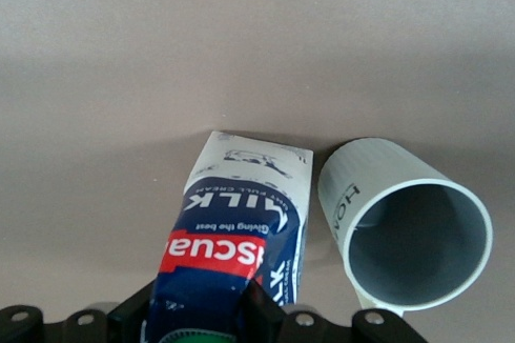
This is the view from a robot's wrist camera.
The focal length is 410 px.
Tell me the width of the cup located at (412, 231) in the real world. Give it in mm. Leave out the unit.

77

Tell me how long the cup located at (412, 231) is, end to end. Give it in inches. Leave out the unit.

4.5

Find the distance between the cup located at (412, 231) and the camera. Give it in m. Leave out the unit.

0.284

